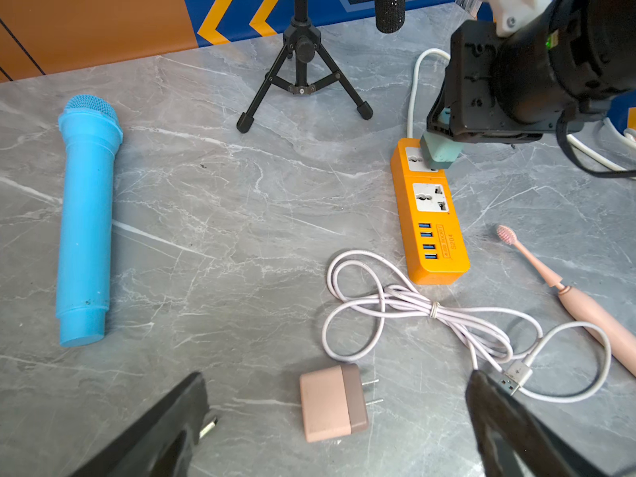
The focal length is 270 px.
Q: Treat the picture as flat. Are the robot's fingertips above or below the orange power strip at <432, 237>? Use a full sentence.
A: The robot's fingertips appear below the orange power strip at <432, 237> in the picture.
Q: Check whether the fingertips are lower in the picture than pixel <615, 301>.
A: Yes.
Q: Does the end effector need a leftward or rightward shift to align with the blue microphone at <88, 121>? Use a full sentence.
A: To bring the tool in line with the blue microphone at <88, 121>, nudge it left.
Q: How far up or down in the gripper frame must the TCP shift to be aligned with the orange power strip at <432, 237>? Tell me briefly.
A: It's 33 mm down.
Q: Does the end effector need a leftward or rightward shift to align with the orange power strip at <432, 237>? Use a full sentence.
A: To bring the tool in line with the orange power strip at <432, 237>, nudge it right.
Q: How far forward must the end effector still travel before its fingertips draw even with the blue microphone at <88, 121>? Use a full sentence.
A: Along the gripper's pointing direction, the blue microphone at <88, 121> lies ahead of the fingertips by 214 mm.
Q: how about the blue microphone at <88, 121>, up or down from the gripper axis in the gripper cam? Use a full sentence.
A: In the camera picture, the vertical way to aim at the blue microphone at <88, 121> is up.
